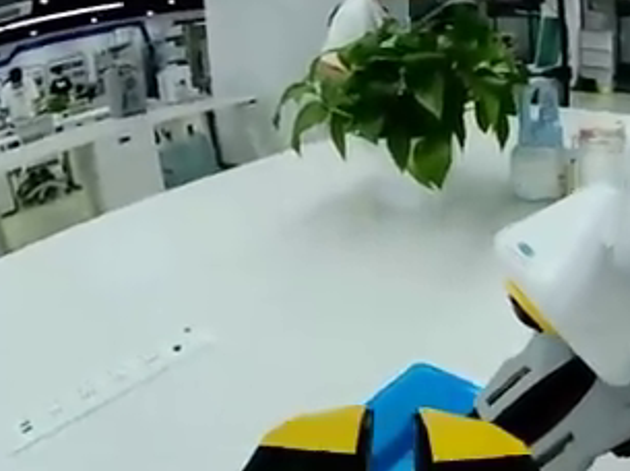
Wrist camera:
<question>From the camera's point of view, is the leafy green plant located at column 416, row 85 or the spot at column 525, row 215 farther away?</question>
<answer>Looks like the spot at column 525, row 215.</answer>
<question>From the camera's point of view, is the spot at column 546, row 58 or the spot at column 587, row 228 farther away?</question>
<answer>Looks like the spot at column 546, row 58.</answer>
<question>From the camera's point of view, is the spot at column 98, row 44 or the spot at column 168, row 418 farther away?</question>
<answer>Looks like the spot at column 98, row 44.</answer>
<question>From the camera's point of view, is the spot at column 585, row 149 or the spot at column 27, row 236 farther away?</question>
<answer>Looks like the spot at column 27, row 236.</answer>
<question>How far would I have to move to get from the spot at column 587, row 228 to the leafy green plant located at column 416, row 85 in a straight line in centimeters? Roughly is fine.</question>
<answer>Around 47 cm.</answer>
